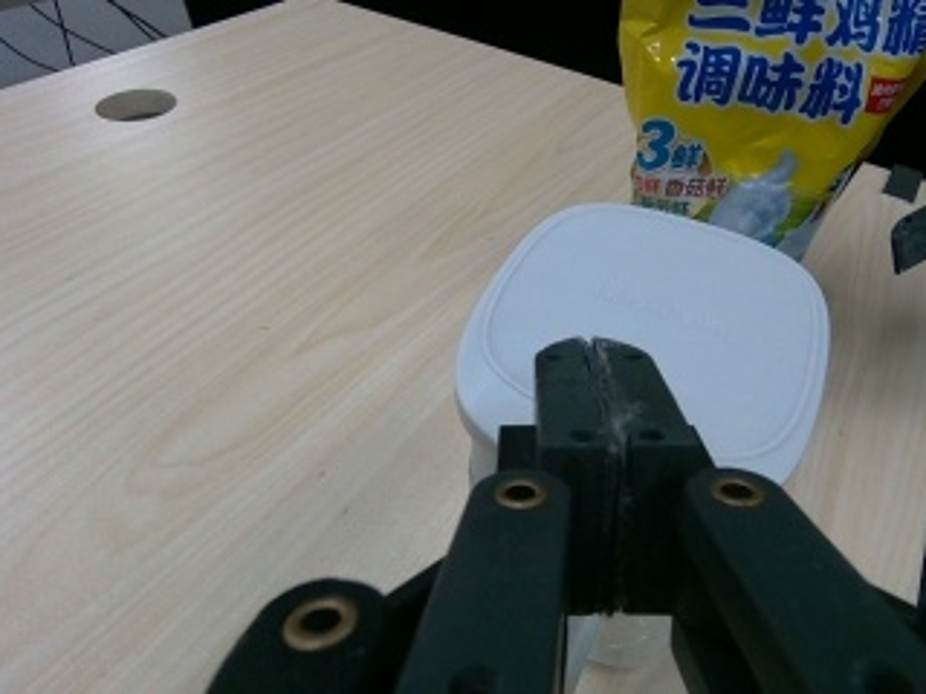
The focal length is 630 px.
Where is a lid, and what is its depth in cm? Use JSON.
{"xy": [626, 273], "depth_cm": 14.4}
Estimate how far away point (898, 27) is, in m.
0.221
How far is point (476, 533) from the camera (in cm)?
6.5
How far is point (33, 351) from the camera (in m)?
0.262
